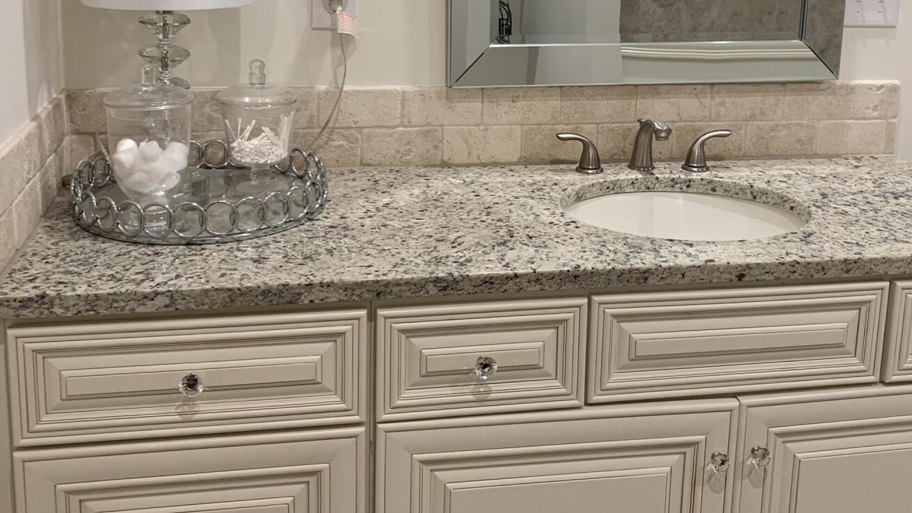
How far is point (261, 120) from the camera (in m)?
1.665
